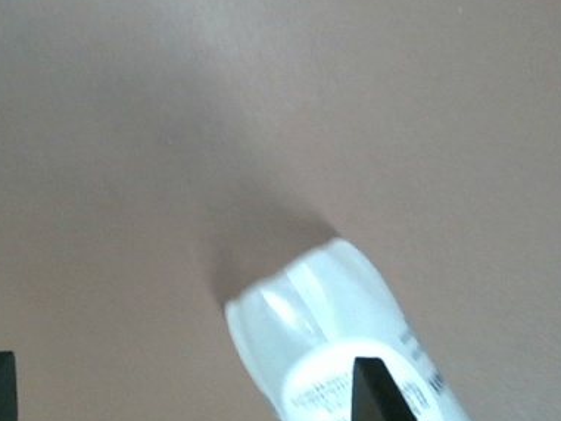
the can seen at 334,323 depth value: 23.7 cm.
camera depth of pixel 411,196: 30.9 cm.
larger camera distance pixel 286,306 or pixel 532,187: Pixel 532,187.
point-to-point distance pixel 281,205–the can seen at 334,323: 9.4 cm.
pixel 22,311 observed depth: 32.4 cm.
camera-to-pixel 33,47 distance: 33.7 cm.
